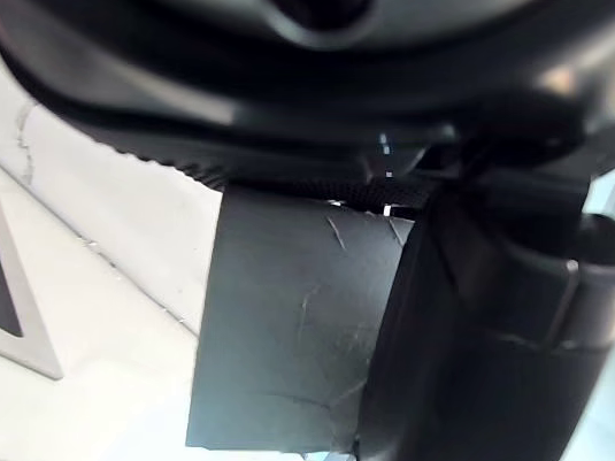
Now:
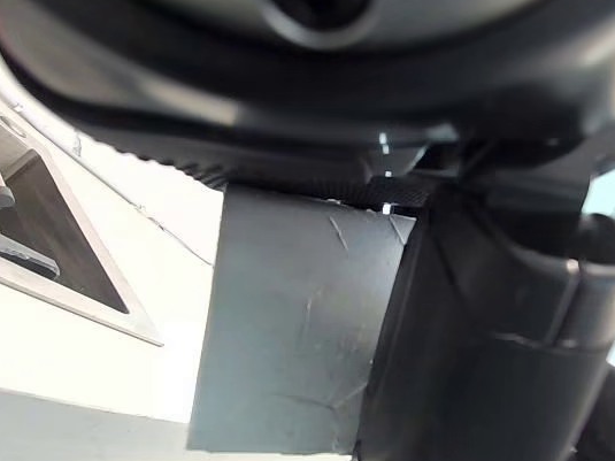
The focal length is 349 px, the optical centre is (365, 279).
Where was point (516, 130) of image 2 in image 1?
on the gripper
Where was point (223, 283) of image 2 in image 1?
moved
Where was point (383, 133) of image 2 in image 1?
on the gripper
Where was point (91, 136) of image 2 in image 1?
on the gripper
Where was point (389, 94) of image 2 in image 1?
on the gripper
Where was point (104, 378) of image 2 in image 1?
out of view
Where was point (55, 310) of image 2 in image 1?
out of view
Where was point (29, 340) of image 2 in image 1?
out of view
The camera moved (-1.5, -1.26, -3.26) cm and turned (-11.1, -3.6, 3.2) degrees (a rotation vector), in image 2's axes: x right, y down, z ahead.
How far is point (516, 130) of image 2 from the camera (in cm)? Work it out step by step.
Match in image 1: it moves with the camera, so can't triangulate
Depth: about 4.9 cm
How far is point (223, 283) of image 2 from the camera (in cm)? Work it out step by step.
Match in image 1: it moved, so can't triangulate
Depth: about 7.3 cm
